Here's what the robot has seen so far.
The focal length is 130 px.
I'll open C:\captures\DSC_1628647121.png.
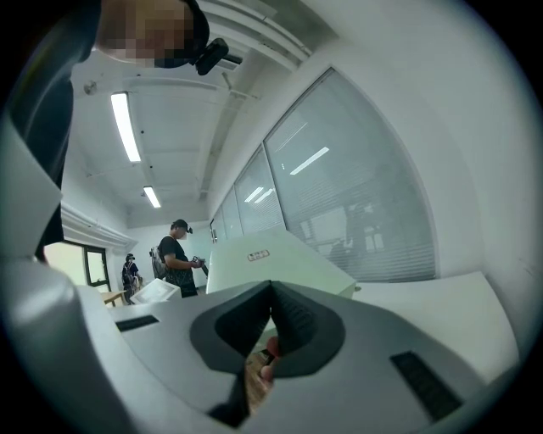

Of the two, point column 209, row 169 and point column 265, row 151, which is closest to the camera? Looking at point column 209, row 169 and point column 265, row 151, the camera sits closer to point column 265, row 151.
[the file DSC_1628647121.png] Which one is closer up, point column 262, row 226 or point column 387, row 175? Out of point column 262, row 226 and point column 387, row 175, closest to the camera is point column 387, row 175.
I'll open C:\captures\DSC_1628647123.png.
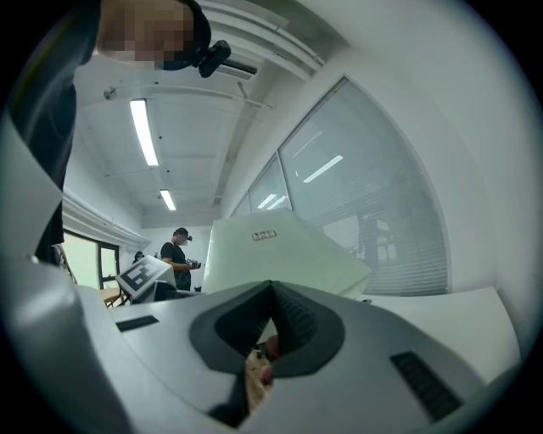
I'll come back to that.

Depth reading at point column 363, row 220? The photo places point column 363, row 220 at a depth of 0.73 m.
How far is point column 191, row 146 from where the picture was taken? Measured from the camera, point column 191, row 146 is 2.20 m away.
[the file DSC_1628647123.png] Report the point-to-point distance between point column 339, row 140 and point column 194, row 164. In the real scene, point column 339, row 140 and point column 194, row 164 are separated by 3.13 m, point to point.
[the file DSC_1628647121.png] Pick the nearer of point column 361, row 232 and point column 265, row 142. Of point column 361, row 232 and point column 265, row 142, the one in front from the camera's view is point column 361, row 232.
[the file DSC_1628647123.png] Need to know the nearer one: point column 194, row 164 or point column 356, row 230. In the depth comparison of point column 194, row 164 and point column 356, row 230, the closer one is point column 356, row 230.
